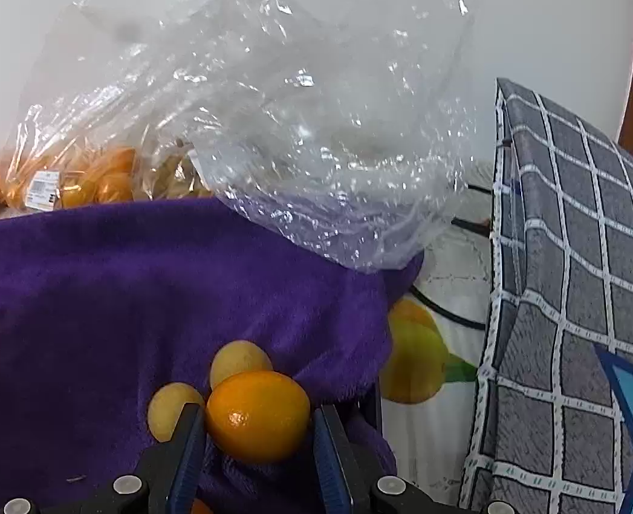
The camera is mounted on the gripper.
the purple towel at pixel <107, 320> depth from viewpoint - 182 millimetres.
the orange at pixel <257, 416> camera range - 103 millimetres.
estimated depth of the spot at <32, 289> - 201 millimetres.
